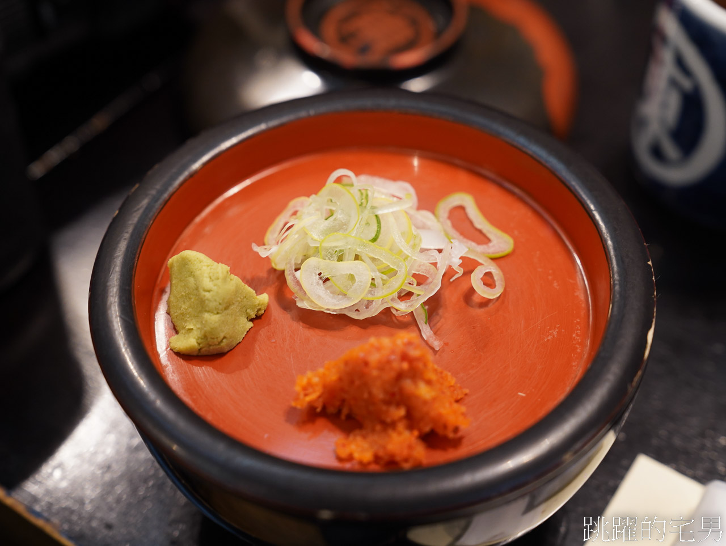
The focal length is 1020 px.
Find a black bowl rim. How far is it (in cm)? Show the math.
Pixel: (368, 486)
Edges: (93, 342), (651, 333)
Size in pixels = √((651 − 93)² + (342 − 333)²) = 558 px
Actual size ≈ 11.5 cm
Depth = focal length × actual size / size in pixels = 1020 × 11.5 / 558 = 21.0 cm
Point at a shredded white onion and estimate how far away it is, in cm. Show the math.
Pixel: (376, 249)
Edges: (252, 245), (507, 253)
Size in pixels = √((507 − 252)² + (253 − 245)²) = 255 px
Actual size ≈ 6.0 cm
Depth = focal length × actual size / size in pixels = 1020 × 6.0 / 255 = 24.0 cm
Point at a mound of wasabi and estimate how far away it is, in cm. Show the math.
Pixel: (209, 305)
Edges: (183, 250), (229, 348)
Size in pixels = √((229 − 183)² + (348 − 250)²) = 108 px
Actual size ≈ 2.4 cm
Depth = focal length × actual size / size in pixels = 1020 × 2.4 / 108 = 22.7 cm
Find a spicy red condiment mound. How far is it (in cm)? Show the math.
Pixel: (385, 400)
Edges: (295, 382), (465, 416)
Size in pixels = √((465 − 295)² + (416 − 382)²) = 173 px
Actual size ≈ 3.6 cm
Depth = focal length × actual size / size in pixels = 1020 × 3.6 / 173 = 21.2 cm
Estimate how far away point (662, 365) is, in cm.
31.4
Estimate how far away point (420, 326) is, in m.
0.23
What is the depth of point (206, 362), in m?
0.23
